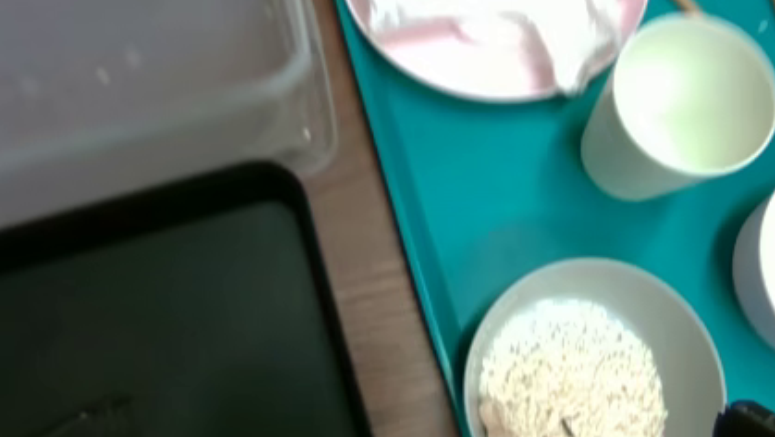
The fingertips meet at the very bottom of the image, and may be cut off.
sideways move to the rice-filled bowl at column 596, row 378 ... right by 85 mm
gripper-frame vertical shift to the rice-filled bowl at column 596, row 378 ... down by 140 mm
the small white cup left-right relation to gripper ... right
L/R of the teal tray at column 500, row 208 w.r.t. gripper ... right
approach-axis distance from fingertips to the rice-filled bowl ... 167 mm
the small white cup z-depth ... 331 mm
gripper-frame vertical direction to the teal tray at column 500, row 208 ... down
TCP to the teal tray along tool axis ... 233 mm
